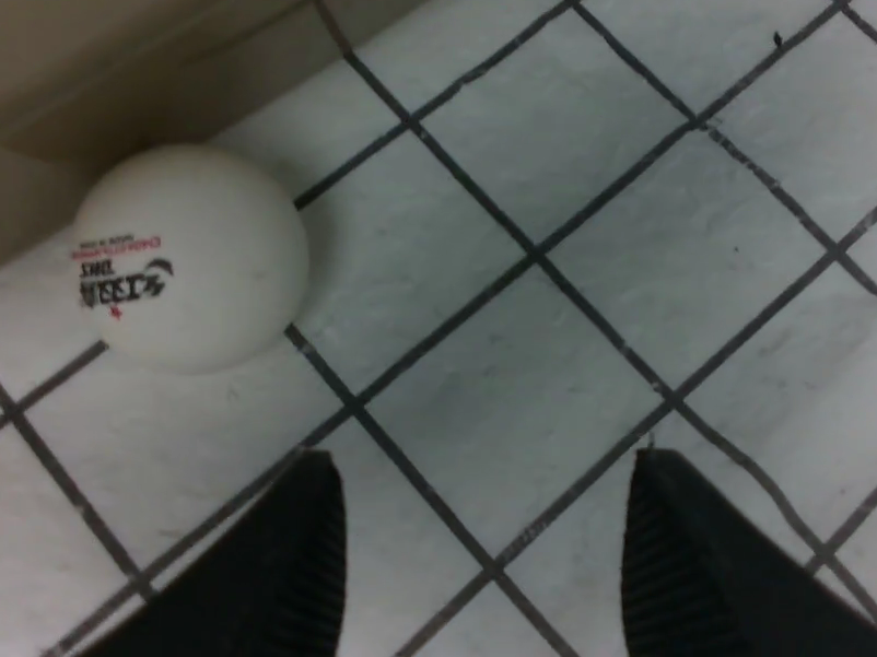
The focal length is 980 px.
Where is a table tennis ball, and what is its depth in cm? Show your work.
Position in the image: (188, 256)
Endpoints: (73, 259), (307, 259)
Size in pixels = 307 - 73 = 234 px
Real size: about 3.8 cm
Depth = focal length * real size / size in pixels = 980 * 3.8 / 234 = 15.9 cm
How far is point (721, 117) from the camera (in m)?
0.215
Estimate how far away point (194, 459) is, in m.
0.180
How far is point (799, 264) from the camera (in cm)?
20.3
